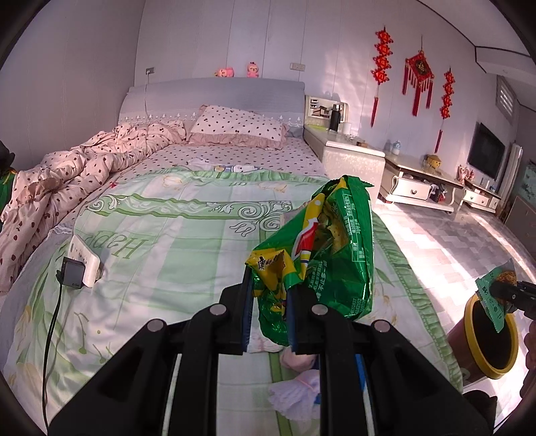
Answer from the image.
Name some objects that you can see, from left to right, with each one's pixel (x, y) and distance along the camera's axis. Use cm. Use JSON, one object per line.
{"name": "polka dot pillow", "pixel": [214, 124], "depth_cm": 148.4}
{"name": "doll", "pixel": [227, 71], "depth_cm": 176.7}
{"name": "pink plush toy", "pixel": [252, 69], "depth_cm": 177.1}
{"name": "black thermos bottle", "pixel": [335, 116], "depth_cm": 171.0}

